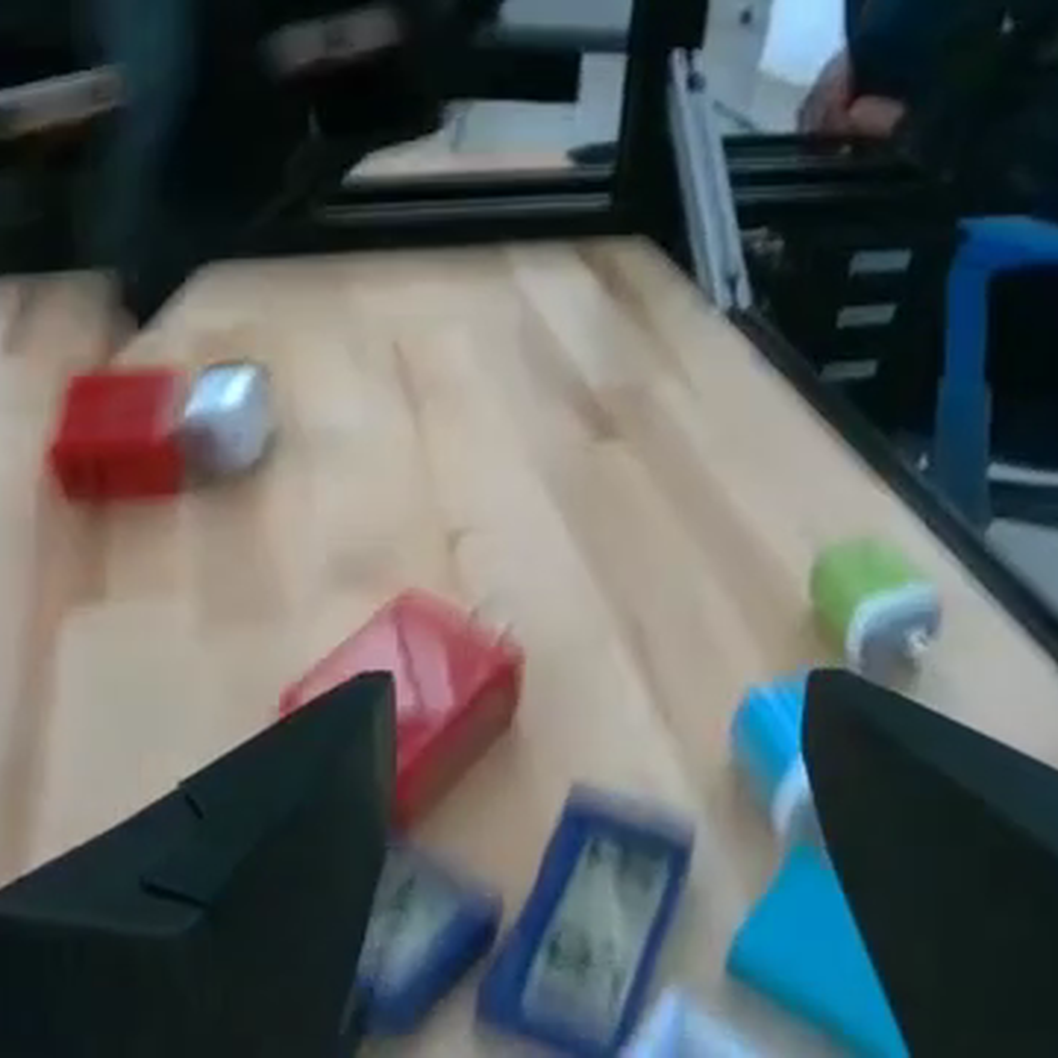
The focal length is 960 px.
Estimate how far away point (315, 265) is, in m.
0.538
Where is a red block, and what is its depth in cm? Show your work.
Position in the image: (451, 659)
Endpoints: (355, 635), (475, 756)
Span in pixels = √((475 − 355)² + (756 − 635)²) = 170 px
Physical span ≈ 4.8 cm
Depth = focal length × physical span / span in pixels = 960 × 4.8 / 170 = 27.1 cm
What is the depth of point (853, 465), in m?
0.407
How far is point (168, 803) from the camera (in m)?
0.072
